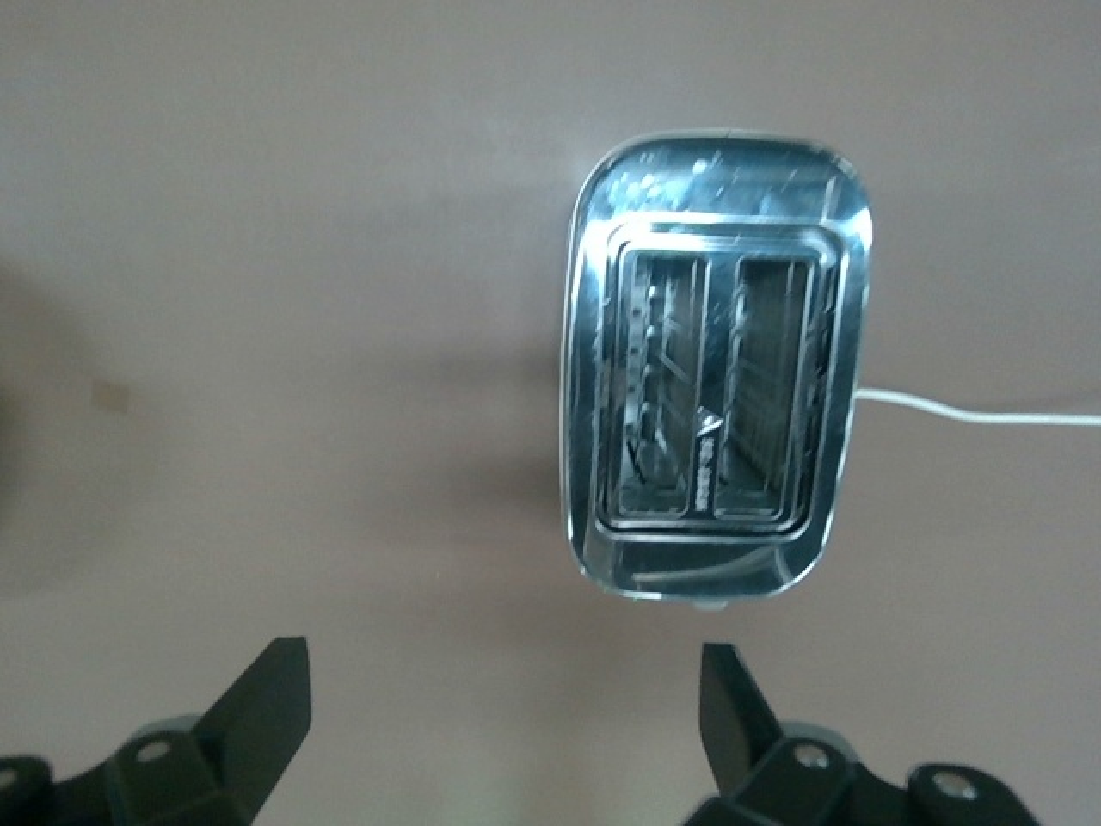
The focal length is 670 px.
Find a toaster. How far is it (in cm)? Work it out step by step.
Location: (714, 370)
Edge pixels: (654, 138), (837, 485)
Size in pixels = sqrt((837 - 654)**2 + (485 - 138)**2) = 392 px
Physical size ~ 20.7 cm
Distance = focal length * physical size / size in pixels = 670 * 20.7 / 392 = 35.4 cm
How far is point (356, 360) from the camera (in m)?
0.528
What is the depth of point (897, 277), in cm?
51.2
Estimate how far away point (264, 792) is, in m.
0.131
